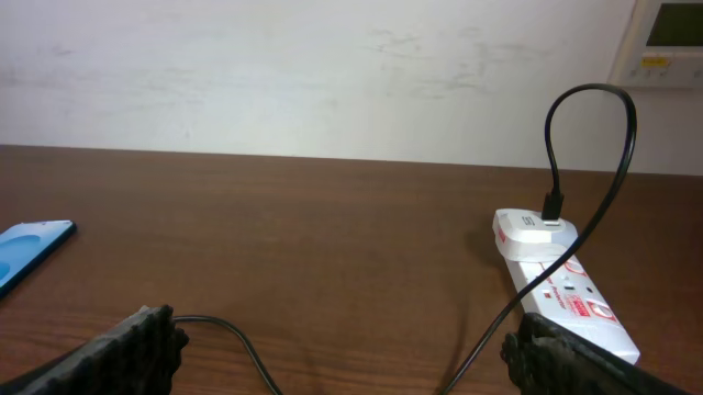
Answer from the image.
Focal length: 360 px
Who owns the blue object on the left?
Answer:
The photo can't show who owns it.
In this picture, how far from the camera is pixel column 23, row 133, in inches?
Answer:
About 26.4 inches
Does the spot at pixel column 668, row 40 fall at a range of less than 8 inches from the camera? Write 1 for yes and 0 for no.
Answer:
0
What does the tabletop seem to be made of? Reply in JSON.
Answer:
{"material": "wood"}
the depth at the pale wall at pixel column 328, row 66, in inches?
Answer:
About 22.0 inches
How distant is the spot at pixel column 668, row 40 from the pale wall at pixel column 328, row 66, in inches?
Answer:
About 18.7 inches
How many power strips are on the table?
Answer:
There is one power strip on the table.
